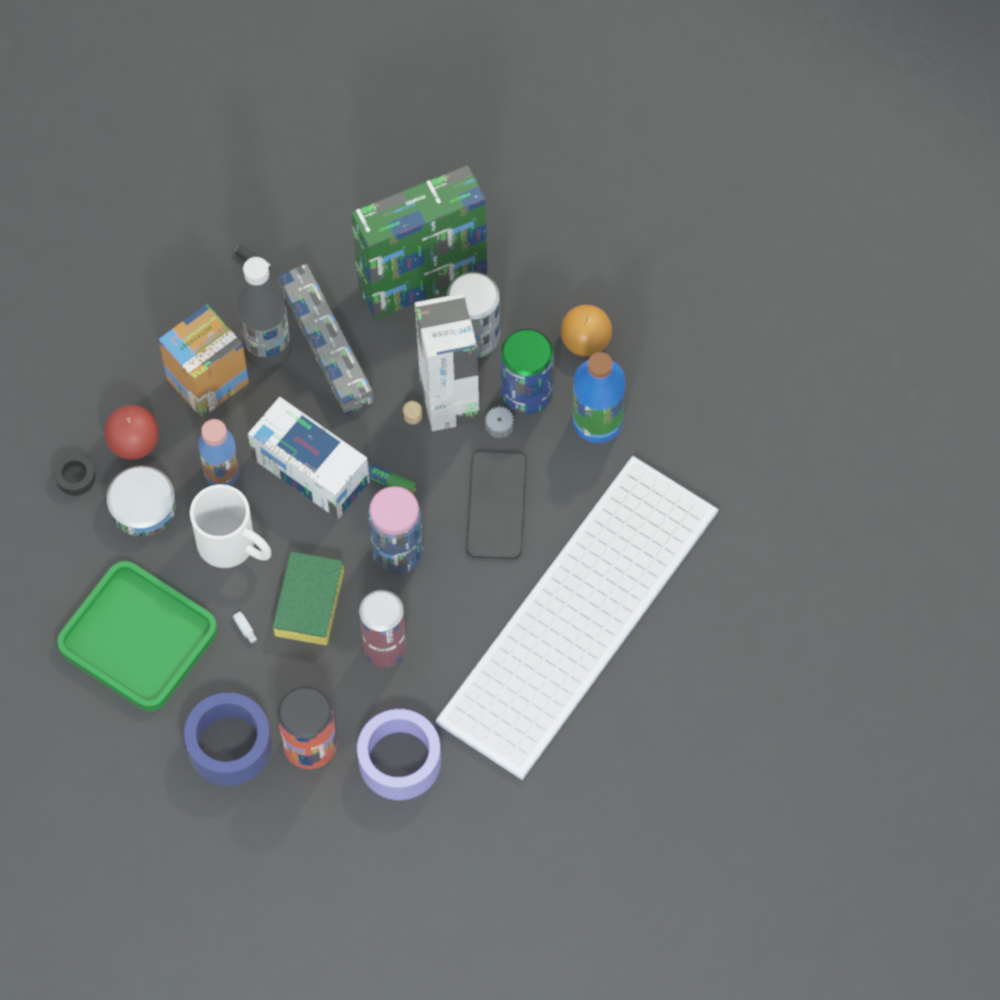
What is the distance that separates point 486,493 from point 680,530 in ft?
0.82

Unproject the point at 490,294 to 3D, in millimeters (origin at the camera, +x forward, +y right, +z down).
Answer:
(4706, -12, -260)

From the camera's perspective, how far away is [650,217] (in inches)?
192.31

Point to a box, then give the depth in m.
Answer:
(204,360), 4.675 m

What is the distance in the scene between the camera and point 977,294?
4.84m

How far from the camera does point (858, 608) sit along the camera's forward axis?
183.63 inches

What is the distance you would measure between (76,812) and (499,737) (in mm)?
527

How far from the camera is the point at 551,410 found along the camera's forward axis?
4776mm

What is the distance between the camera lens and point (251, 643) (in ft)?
15.25

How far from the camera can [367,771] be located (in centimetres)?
453.4

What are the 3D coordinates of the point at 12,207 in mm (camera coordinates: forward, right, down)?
(4898, -641, -385)

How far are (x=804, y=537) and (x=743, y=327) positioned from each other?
0.30m

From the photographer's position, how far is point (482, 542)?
4.70m

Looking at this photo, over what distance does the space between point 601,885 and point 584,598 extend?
370 mm

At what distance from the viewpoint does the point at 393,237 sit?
464.5cm
